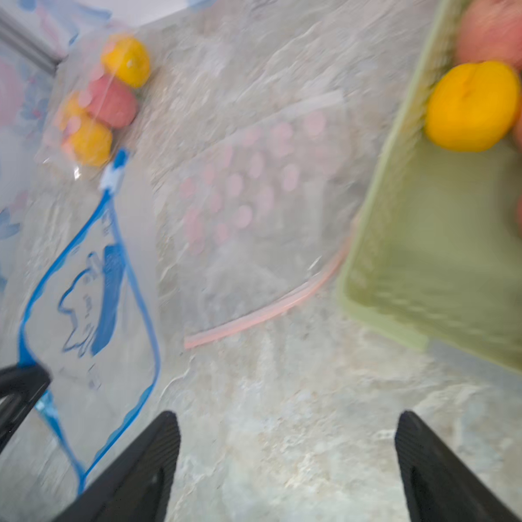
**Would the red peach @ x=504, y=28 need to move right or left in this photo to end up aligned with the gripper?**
Left.

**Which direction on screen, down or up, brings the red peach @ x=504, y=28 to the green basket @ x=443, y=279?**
Down.

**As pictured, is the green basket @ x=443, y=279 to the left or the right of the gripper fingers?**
Right.

